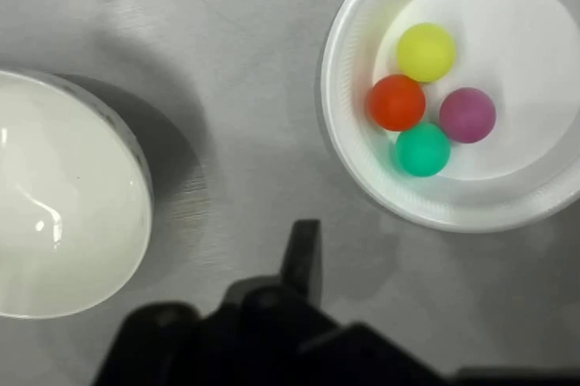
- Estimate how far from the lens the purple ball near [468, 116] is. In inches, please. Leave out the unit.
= 15.2
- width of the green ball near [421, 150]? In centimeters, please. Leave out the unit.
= 4.0
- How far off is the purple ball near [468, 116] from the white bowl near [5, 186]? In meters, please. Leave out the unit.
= 0.340
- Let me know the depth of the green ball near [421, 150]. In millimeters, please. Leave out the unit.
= 393
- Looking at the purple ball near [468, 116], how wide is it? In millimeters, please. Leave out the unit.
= 38
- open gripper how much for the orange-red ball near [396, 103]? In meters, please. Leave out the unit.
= 0.039
